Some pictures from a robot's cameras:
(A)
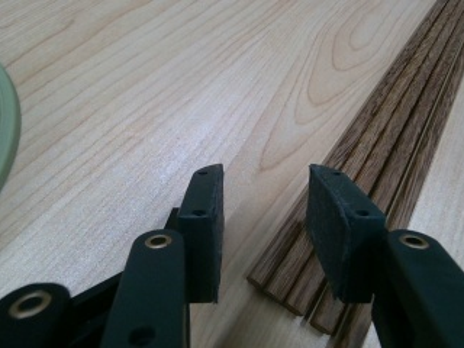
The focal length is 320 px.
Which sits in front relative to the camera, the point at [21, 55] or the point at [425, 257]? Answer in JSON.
{"answer": "point at [425, 257]"}
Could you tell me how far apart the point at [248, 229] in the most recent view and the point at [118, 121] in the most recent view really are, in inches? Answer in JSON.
{"answer_in": 2.9}
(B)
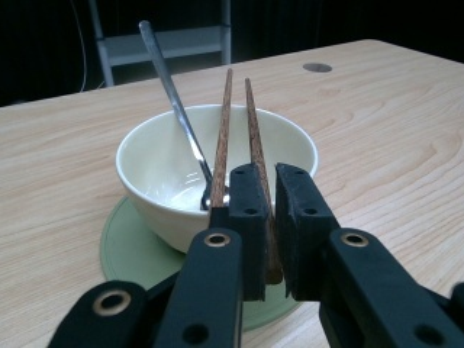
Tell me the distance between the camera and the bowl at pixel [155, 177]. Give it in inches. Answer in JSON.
{"answer_in": 9.0}
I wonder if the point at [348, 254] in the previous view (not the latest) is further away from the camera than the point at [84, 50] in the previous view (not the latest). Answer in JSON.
{"answer": false}
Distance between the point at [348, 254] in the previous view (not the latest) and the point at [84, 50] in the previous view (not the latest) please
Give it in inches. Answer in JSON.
{"answer_in": 6.0}
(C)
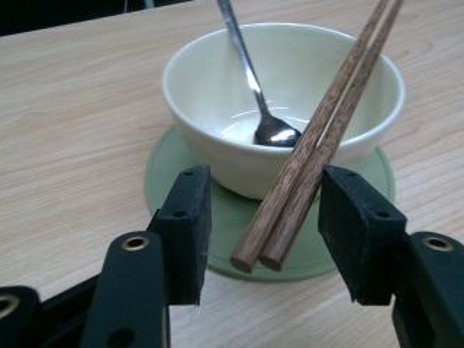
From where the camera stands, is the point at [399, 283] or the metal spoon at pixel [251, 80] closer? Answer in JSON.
{"answer": "point at [399, 283]"}
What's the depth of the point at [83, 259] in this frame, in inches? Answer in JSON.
{"answer_in": 6.7}
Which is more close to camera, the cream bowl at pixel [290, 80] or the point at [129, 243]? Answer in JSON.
{"answer": "point at [129, 243]"}
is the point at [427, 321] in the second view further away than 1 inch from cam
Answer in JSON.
{"answer": true}
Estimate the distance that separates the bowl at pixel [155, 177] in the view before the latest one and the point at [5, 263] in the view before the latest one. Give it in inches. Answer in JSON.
{"answer_in": 4.4}
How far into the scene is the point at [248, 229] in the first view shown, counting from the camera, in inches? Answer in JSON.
{"answer_in": 4.6}
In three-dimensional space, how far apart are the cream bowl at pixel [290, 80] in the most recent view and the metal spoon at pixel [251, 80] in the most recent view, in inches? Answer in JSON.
{"answer_in": 1.4}
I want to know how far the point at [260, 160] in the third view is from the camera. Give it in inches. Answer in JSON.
{"answer_in": 5.0}
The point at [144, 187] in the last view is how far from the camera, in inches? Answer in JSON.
{"answer_in": 8.0}
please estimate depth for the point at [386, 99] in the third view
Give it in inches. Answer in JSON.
{"answer_in": 6.3}
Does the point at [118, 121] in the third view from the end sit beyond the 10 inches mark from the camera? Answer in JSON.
{"answer": false}
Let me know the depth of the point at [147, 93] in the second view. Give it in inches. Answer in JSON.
{"answer_in": 17.0}
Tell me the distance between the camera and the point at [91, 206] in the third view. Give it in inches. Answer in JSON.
{"answer_in": 7.6}
